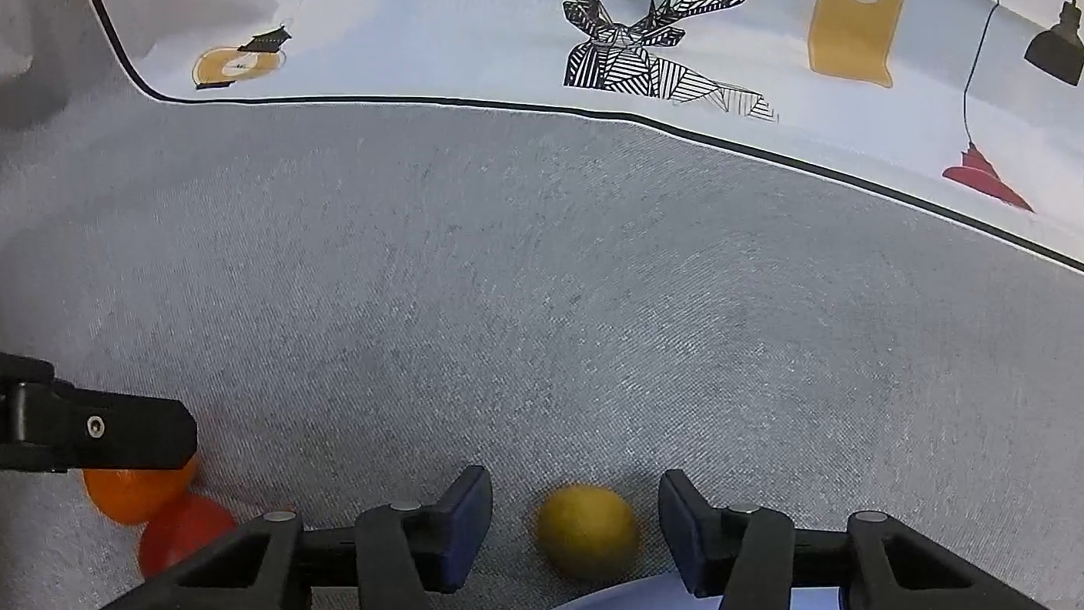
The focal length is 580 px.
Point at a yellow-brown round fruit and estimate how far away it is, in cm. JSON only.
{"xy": [588, 527], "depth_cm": 14.8}
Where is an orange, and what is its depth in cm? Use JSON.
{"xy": [126, 496], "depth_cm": 11.9}
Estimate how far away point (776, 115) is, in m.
0.30
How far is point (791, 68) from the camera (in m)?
0.32
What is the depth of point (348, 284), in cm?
20.0
